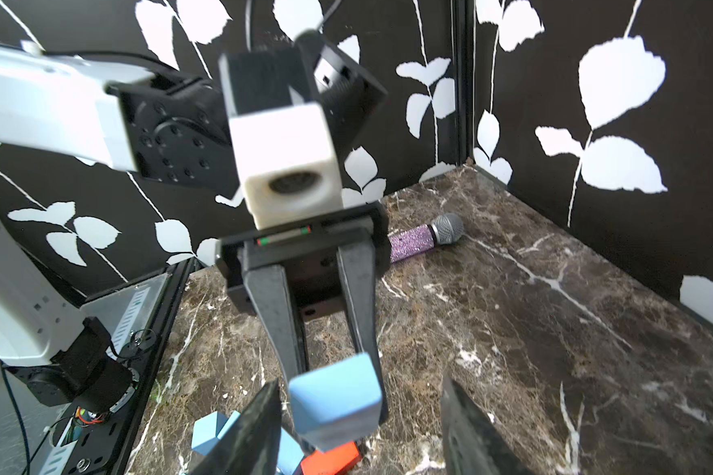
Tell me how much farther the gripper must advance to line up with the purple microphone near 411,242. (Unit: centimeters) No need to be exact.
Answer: roughly 35 centimeters
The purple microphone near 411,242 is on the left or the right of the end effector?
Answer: right
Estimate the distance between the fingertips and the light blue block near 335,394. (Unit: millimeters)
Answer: roughly 11 millimeters
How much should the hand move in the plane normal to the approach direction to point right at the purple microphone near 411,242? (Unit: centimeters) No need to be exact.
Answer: right by 9 centimeters / down by 12 centimeters
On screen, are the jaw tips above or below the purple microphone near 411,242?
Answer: below
